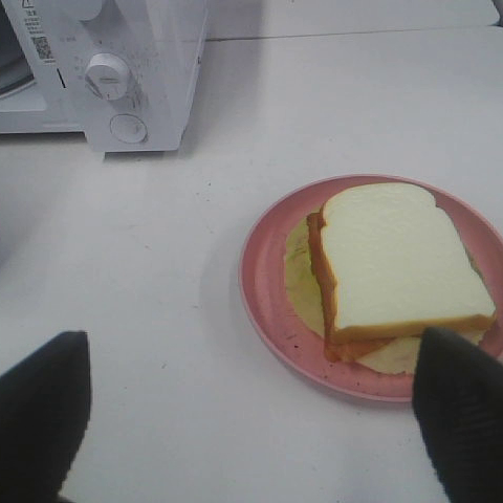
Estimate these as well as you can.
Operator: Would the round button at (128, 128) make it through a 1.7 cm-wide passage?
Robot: No
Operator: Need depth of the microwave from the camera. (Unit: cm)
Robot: 44.4
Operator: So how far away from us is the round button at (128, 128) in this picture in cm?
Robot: 51.0
